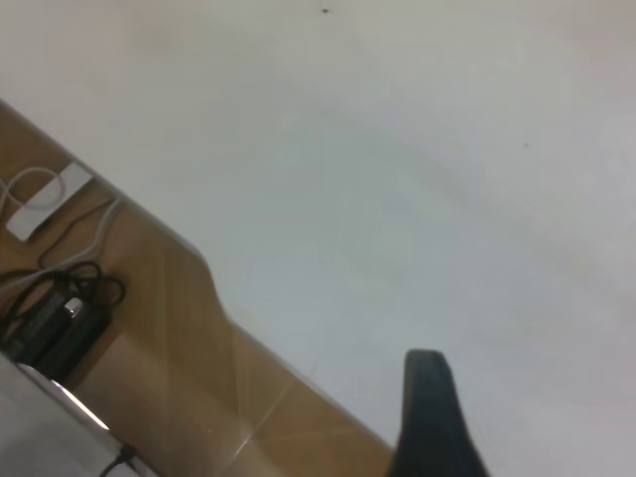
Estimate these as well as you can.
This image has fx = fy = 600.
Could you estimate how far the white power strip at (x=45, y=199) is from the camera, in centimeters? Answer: 143.5 cm.
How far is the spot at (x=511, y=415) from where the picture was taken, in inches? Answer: 16.1 in.
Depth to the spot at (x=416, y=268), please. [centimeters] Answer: 44.8 cm.
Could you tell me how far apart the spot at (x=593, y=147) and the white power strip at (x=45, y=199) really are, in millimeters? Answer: 1272 mm.
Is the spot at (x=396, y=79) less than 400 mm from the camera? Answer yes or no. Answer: No.
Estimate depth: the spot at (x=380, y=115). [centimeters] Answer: 50.3 cm.
